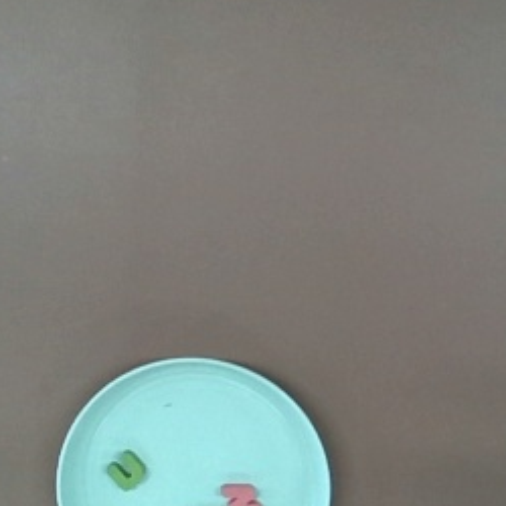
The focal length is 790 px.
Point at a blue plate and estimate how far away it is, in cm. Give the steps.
Location: (209, 426)
Opposite edges: (57, 488), (328, 488)
Apparent size = 328 - 57 = 271 px
Real size ≈ 19.7 cm
Distance from the camera = focal length × real size / apparent size = 790 × 19.7 / 271 = 57.4 cm
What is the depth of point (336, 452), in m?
0.584
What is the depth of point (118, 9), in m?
0.543
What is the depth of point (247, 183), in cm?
55.8
